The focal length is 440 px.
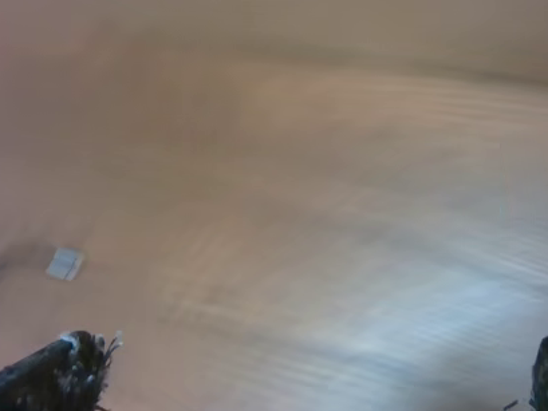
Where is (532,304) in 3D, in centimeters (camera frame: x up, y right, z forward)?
(-7.3, 19.0, 30.0)

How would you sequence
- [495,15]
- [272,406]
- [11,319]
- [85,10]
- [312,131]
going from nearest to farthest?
[495,15] → [272,406] → [312,131] → [11,319] → [85,10]

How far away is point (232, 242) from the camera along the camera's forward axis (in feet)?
1.355

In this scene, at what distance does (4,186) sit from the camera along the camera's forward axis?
555mm

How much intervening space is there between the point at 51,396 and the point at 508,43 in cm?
37.1

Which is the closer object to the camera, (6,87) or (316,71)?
(316,71)

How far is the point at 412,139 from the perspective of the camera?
0.375 metres

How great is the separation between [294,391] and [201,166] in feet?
0.765

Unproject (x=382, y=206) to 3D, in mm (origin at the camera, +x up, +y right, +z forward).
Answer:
(-1, 94, 367)

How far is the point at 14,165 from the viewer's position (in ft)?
1.841

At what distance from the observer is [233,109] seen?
462mm

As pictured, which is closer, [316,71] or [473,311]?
[473,311]

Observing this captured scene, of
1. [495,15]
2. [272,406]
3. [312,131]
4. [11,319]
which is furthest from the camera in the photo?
[11,319]

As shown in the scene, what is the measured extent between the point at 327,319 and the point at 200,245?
14.3 centimetres

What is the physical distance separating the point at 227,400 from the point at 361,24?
0.349m

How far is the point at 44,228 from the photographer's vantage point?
509 millimetres

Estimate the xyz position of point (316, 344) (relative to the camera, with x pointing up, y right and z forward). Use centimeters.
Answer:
(-11.3, 3.6, 35.3)

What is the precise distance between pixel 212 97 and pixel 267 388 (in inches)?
11.76

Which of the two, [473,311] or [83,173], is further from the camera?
[83,173]

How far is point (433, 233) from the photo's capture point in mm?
344

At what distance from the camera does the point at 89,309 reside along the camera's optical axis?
45.1 cm

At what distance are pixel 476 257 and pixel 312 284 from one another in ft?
0.443

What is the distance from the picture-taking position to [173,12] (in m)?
0.518
